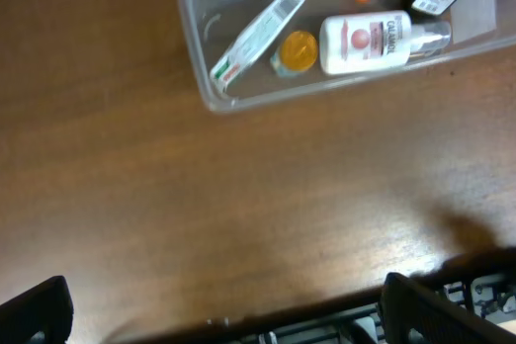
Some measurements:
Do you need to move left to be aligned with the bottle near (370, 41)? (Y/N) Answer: N
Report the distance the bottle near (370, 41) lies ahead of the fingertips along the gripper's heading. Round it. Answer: 12 inches
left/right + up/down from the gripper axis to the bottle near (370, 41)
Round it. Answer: right 6 inches, up 2 inches
